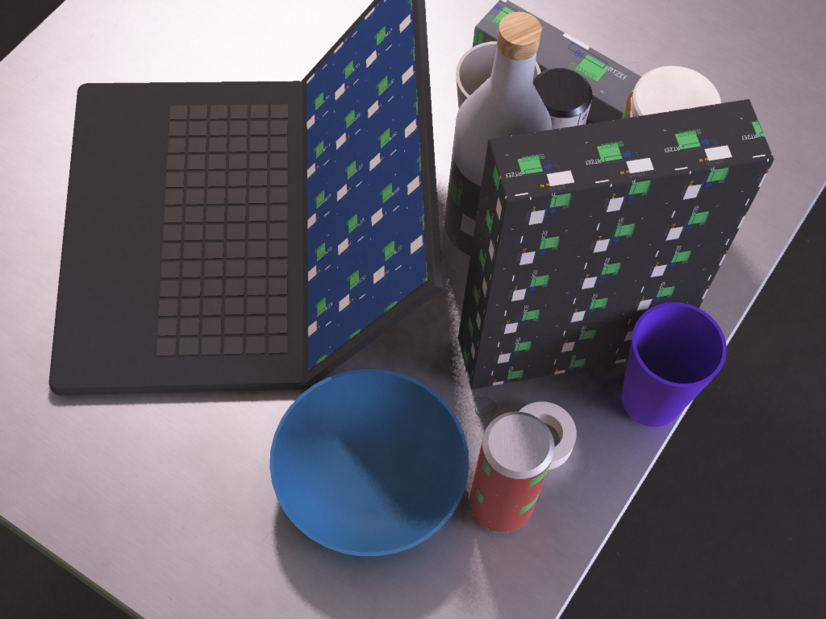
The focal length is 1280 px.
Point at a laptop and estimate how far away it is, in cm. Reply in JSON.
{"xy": [249, 220], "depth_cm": 115.5}
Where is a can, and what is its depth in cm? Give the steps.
Pixel: (511, 471)
Opposite edges: (477, 463), (543, 480)
Apparent span = √((543 - 477)² + (480 - 463)²) = 68 px
Real span ≈ 5.0 cm
Depth = focal length × real span / apparent span = 1280 × 5.0 / 68 = 94.1 cm
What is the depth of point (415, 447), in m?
1.07
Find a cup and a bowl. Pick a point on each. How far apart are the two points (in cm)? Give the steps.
Cup: pixel (673, 357), depth ≈ 108.2 cm
Bowl: pixel (369, 463), depth ≈ 106.0 cm
Difference across the image ≈ 27.1 cm
Depth difference = 108.2 - 106.0 = 2.2 cm
Straight-line distance = √(difference across the image² + depth difference²) = √(27.1² + 2.2²) = 27.2 cm
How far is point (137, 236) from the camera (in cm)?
114.4
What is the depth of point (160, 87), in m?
1.22
